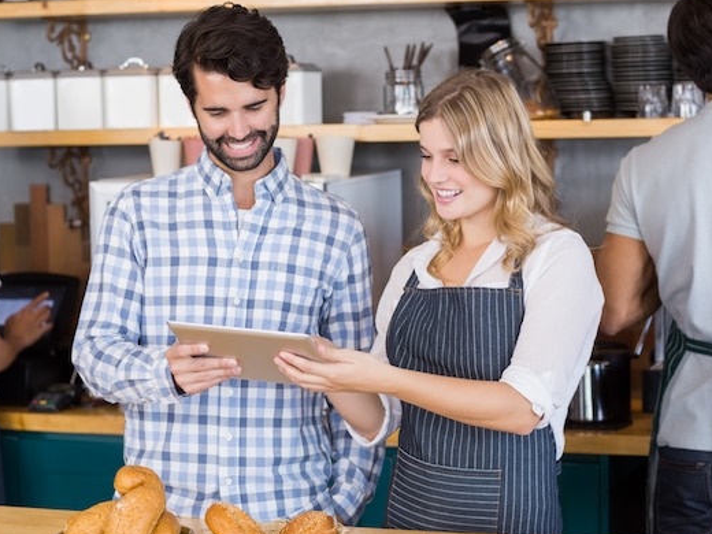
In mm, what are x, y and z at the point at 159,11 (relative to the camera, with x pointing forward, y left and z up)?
(3515, 557, 724)

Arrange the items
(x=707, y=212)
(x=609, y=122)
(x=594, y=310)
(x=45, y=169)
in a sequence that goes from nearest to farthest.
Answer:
1. (x=594, y=310)
2. (x=707, y=212)
3. (x=609, y=122)
4. (x=45, y=169)

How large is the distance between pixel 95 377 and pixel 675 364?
3.78 ft

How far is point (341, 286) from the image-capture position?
2.30 meters

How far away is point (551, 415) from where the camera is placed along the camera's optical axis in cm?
191

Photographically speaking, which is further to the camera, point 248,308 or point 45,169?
point 45,169

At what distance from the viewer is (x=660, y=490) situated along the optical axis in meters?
2.48

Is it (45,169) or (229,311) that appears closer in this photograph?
(229,311)

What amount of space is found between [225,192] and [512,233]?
21.3 inches

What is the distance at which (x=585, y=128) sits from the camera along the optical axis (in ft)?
10.8

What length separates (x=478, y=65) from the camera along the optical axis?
142 inches

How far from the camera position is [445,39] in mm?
3749

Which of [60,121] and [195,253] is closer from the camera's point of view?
[195,253]

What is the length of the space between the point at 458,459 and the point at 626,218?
73 cm

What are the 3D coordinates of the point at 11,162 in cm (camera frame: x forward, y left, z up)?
(413, 115, 35)

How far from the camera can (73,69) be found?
3918 mm

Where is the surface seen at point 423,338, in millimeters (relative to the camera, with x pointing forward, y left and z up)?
(2120, -116, -123)

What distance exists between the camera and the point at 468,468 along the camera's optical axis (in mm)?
2052

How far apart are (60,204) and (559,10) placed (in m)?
1.70

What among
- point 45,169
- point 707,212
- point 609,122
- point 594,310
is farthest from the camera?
point 45,169

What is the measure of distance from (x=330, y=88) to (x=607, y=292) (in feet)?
5.10

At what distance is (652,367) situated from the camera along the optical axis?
3182 mm

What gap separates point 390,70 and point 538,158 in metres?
1.48
